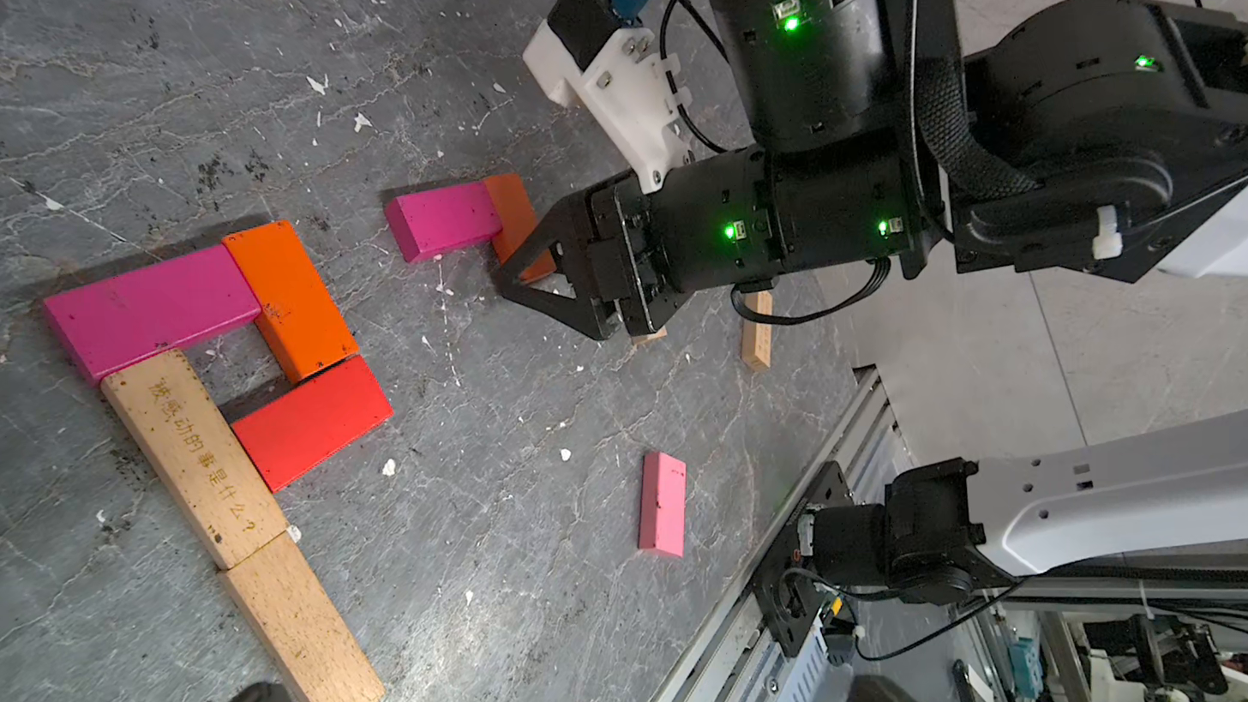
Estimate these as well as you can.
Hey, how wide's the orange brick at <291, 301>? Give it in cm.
2.7 cm
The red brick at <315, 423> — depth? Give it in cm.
23.1 cm
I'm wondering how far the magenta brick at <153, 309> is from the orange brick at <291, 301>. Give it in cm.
4.7 cm
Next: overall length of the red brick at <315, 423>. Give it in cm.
5.7 cm
